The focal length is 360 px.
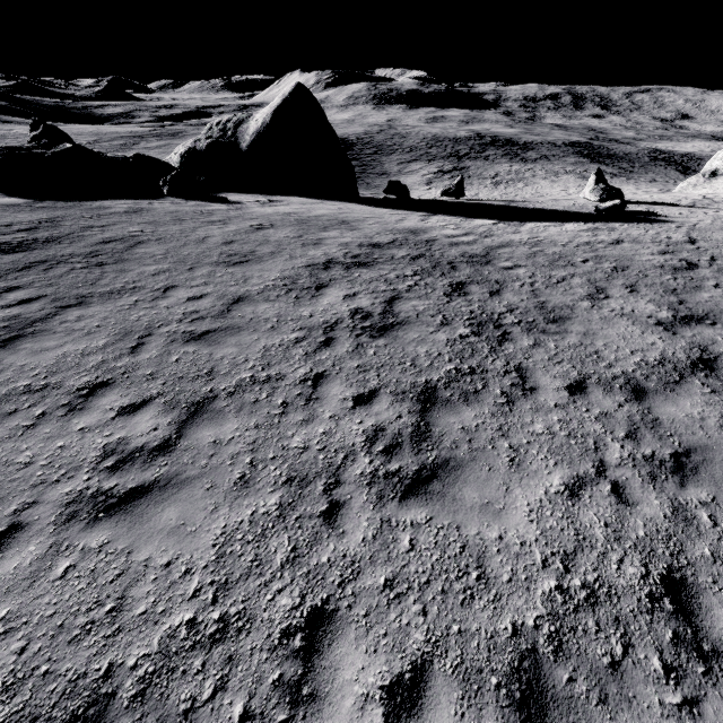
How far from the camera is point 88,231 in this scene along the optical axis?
43.7 ft

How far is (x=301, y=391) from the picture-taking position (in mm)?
6820

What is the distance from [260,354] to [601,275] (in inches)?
424

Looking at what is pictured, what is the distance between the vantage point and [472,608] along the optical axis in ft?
13.1

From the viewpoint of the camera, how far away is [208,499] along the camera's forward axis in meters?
5.02

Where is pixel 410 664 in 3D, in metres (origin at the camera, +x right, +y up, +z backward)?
(0.49, -3.02, -3.60)

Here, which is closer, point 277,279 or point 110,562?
point 110,562

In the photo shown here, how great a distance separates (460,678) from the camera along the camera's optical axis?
3521 mm

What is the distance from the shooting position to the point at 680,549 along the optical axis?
15.0ft

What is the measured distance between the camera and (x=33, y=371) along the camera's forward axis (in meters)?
7.11

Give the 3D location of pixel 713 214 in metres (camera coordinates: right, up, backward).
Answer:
(17.77, 7.44, -18.25)

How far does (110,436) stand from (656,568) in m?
7.91

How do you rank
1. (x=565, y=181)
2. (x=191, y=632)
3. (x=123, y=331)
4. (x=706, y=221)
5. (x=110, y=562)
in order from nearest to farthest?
(x=191, y=632) < (x=110, y=562) < (x=123, y=331) < (x=706, y=221) < (x=565, y=181)

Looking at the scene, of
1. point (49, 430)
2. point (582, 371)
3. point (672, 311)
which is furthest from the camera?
point (672, 311)

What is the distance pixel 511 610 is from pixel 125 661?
4.02 meters

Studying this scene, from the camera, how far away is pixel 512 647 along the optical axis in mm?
3723

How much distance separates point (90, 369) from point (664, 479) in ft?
33.4

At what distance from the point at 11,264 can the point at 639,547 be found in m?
16.2

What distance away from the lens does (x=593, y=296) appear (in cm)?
1019

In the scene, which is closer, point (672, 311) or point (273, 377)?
point (273, 377)

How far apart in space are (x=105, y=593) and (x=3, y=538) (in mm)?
1728

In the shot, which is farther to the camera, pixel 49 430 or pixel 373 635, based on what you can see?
pixel 49 430

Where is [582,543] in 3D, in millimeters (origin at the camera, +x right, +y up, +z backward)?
(2809, -2320, -4598)
